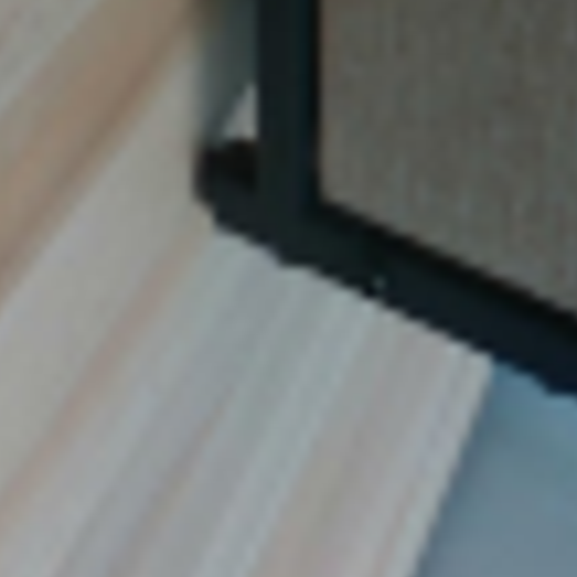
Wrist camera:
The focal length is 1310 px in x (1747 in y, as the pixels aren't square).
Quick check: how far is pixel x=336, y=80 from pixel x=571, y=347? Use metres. The vector from pixel x=336, y=80 to pixel x=571, y=347 has a length of 0.080 metres.
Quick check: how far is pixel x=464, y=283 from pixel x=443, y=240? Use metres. The vector from pixel x=464, y=283 to pixel x=443, y=240 has a length of 0.011 metres.
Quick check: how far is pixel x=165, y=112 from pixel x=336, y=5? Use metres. The vector from pixel x=165, y=112 to pixel x=336, y=5 has a length of 0.053 metres.
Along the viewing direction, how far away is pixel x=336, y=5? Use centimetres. Along the camera's viewing axis, pixel x=336, y=5 is 33.0 centimetres out.
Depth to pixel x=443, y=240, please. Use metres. In this image, the depth of pixel x=443, y=240 is roughly 0.346 metres.
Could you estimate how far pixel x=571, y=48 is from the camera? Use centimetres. The depth of pixel x=571, y=48 is 30.2 centimetres.
